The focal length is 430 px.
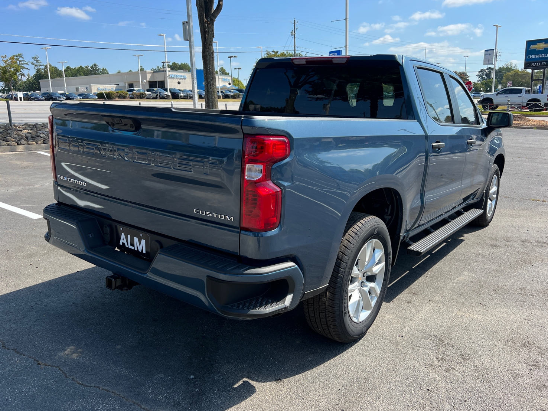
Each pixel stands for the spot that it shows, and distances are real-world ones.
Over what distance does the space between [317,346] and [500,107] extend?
43234 mm

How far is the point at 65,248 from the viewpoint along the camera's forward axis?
10.0ft

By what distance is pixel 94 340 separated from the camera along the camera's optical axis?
9.76 feet

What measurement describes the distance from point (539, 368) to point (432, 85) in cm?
249

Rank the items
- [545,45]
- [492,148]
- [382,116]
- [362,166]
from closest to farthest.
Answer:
[362,166] → [382,116] → [492,148] → [545,45]

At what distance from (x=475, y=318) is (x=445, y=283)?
0.70 m

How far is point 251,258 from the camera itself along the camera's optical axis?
2.18 meters

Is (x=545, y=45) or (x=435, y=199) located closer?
(x=435, y=199)

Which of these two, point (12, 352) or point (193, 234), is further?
point (12, 352)

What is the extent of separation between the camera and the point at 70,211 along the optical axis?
10.3 ft

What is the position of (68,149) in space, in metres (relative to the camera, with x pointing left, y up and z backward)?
(1.46, 0.40, -3.05)

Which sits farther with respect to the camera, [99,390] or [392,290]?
[392,290]

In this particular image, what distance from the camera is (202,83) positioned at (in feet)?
60.5

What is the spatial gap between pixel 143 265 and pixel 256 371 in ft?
3.15

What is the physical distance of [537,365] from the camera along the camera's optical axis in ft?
9.17

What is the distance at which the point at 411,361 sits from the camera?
9.28 feet

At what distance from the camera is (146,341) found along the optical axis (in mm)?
2980

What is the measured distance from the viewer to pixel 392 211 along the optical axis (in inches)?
133

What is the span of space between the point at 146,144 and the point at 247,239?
855mm

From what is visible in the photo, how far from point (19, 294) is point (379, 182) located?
3107 millimetres

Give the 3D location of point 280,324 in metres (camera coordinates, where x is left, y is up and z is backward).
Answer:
(-0.05, -0.90, -3.26)

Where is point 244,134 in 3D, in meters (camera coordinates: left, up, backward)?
(0.14, 0.35, -2.10)

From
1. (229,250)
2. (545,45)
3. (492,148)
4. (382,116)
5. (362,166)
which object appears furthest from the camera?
(545,45)
